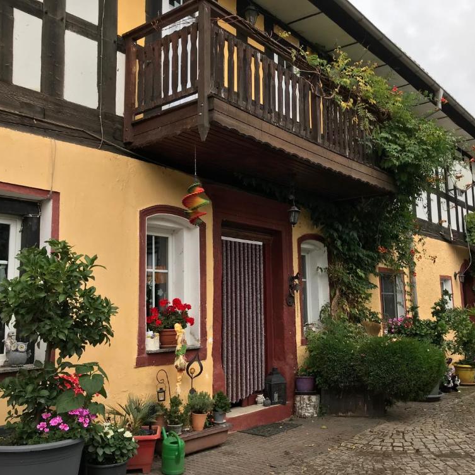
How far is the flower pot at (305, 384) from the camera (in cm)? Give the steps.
Opposite edges: (295, 384), (315, 384)
Real size: about 29.6 cm
Size in the image = 315 - 295 = 20 px
Focal length: about 510 px
Distance = focal length * real size / size in the image = 510 * 29.6 / 20 = 754.8 cm
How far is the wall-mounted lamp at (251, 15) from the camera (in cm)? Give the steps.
Opposite edges: (251, 4), (251, 25)
Real size: about 29.6 cm
Size in the image = 25 - 4 = 21 px
Distance = focal length * real size / size in the image = 510 * 29.6 / 21 = 718.9 cm
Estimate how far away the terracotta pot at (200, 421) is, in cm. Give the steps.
Opposite edges: (198, 413), (198, 431)
Real size: about 19.7 cm
Size in the image = 431 - 413 = 18 px
Distance = focal length * real size / size in the image = 510 * 19.7 / 18 = 558.2 cm
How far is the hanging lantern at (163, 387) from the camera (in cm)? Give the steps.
Opposite edges: (162, 369), (162, 402)
Real size: about 36.4 cm
Size in the image = 402 - 369 = 33 px
Distance = focal length * real size / size in the image = 510 * 36.4 / 33 = 562.5 cm
